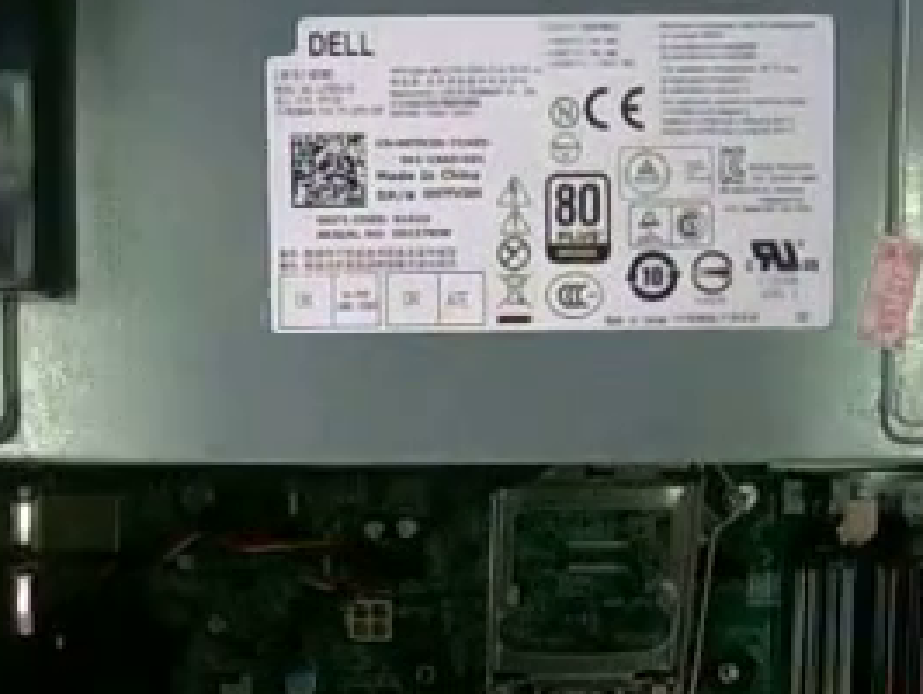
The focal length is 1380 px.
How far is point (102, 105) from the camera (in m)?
0.186
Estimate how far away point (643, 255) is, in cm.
19.0
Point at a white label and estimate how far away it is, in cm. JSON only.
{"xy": [584, 171], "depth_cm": 18.9}
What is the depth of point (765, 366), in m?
0.192
